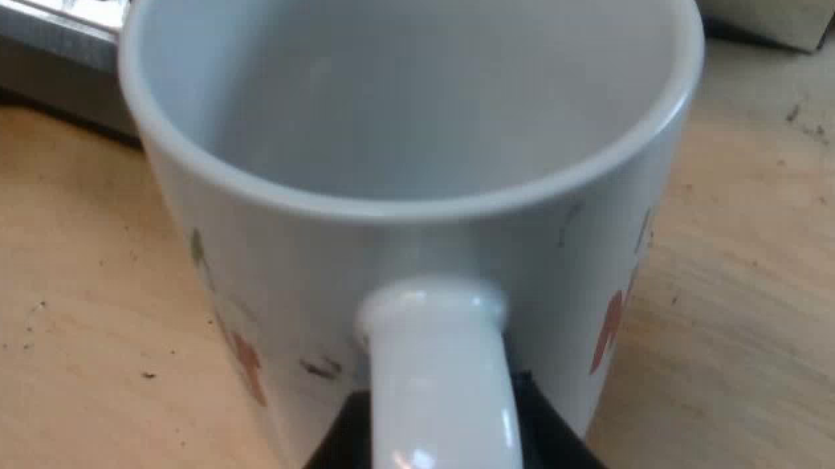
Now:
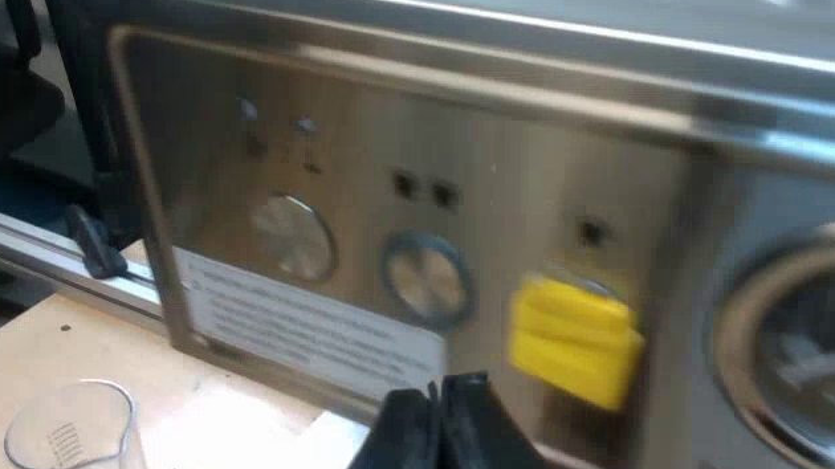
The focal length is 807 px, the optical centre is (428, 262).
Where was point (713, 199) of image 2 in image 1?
out of view
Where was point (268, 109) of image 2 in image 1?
out of view
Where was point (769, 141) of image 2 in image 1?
out of view
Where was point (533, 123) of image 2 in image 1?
out of view
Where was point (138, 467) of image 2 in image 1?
out of view
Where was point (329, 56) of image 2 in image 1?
out of view
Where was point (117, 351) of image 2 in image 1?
out of view
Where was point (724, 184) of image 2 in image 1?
out of view
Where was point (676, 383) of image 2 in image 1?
out of view
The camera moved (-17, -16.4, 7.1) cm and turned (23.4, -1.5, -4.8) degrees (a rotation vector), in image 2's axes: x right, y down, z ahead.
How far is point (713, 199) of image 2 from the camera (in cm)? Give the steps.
Match in image 1: out of view, so can't triangulate
Estimated depth ≈ 12.5 cm
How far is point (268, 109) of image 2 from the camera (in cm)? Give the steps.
Match in image 1: out of view, so can't triangulate
Estimated depth ≈ 15.4 cm
